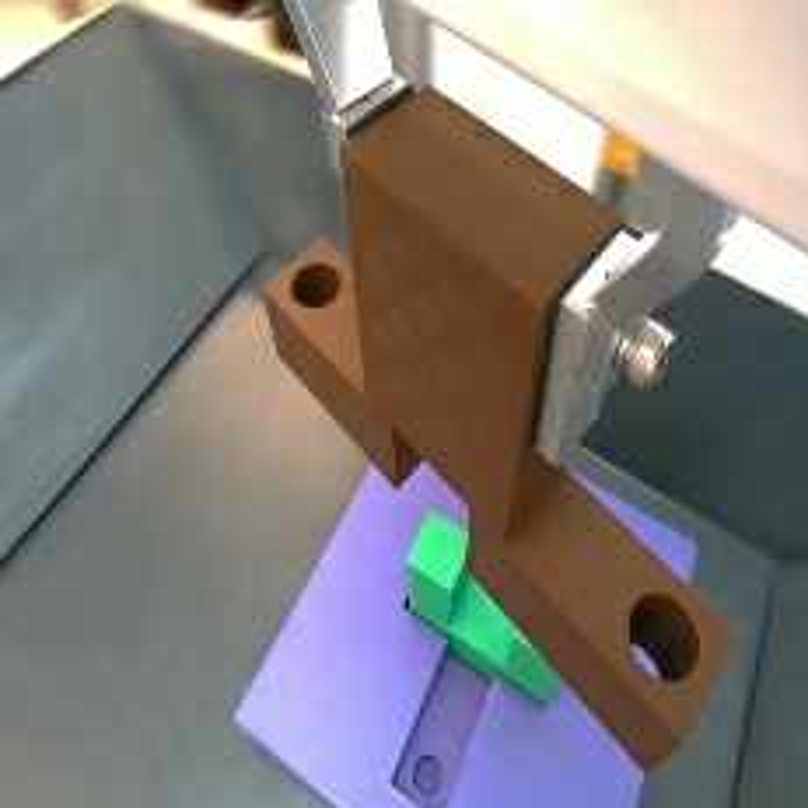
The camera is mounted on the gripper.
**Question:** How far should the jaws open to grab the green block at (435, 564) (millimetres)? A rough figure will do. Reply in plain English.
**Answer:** Probably around 34 millimeters.

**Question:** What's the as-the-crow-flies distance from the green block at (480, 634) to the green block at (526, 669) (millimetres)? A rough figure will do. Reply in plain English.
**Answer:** approx 37 millimeters

